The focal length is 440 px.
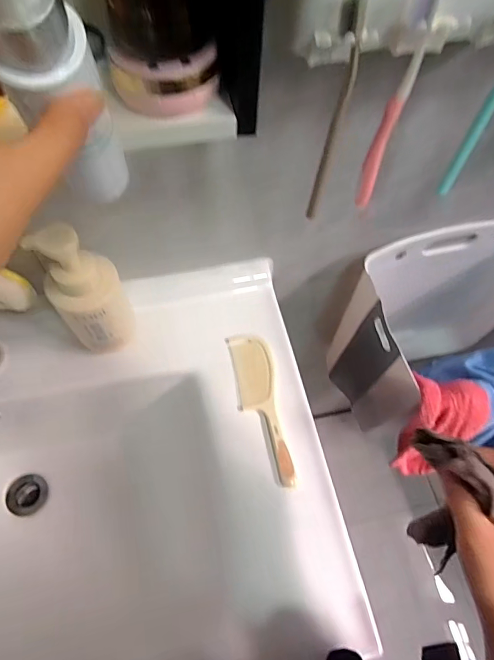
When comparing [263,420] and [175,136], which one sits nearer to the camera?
[175,136]

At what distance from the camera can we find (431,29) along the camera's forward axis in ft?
0.978

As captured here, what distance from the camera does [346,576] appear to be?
1.477 ft

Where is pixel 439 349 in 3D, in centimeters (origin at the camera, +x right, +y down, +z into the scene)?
(41.6, 4.2, 94.1)

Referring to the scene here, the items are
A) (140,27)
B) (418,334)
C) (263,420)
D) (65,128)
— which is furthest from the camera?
(418,334)

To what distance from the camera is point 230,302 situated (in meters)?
0.630

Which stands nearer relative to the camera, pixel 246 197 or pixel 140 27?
pixel 140 27

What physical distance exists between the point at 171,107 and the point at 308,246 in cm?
36.9

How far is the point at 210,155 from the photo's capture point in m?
0.457

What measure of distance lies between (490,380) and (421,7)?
0.447 meters

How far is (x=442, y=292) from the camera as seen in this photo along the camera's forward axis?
32.11 inches

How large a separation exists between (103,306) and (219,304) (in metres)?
0.191

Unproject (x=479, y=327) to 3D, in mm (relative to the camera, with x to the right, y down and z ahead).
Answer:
(463, -4, 867)

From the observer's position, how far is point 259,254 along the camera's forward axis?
630 millimetres

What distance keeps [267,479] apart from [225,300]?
25.7 centimetres

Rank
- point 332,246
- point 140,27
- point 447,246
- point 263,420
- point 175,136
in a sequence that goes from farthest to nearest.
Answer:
point 447,246
point 332,246
point 263,420
point 175,136
point 140,27

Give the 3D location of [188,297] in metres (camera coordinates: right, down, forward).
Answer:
(-0.084, -0.046, 0.629)

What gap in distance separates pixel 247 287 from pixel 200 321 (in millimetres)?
84

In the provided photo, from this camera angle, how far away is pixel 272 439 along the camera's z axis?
1.710ft

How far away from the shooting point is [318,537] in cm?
46.9

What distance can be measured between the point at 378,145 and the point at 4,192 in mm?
310

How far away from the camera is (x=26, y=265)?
0.510 m

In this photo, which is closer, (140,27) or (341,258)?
(140,27)
